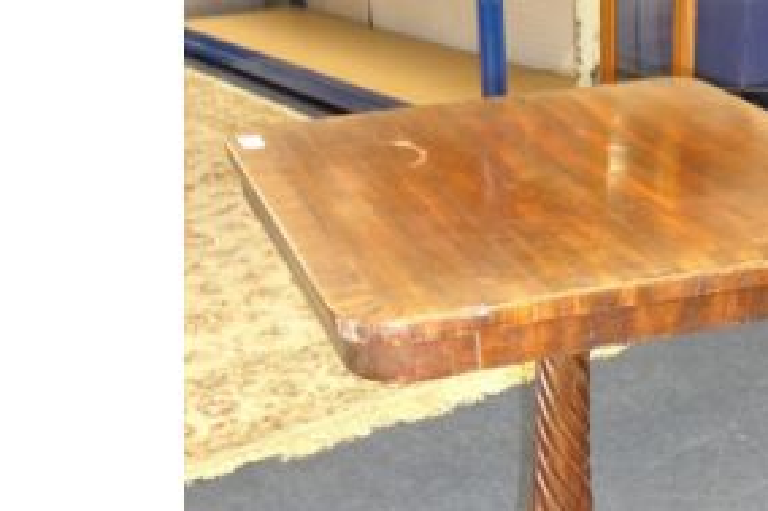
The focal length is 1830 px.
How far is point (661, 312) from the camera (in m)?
1.387
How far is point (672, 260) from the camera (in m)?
1.390
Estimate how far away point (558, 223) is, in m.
1.449
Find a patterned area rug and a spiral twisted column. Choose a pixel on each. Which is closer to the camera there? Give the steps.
Patterned area rug: at (266, 323), depth ≈ 298.6 cm
Spiral twisted column: at (561, 496), depth ≈ 169.0 cm
Depths: 169.0 < 298.6
Answer: spiral twisted column
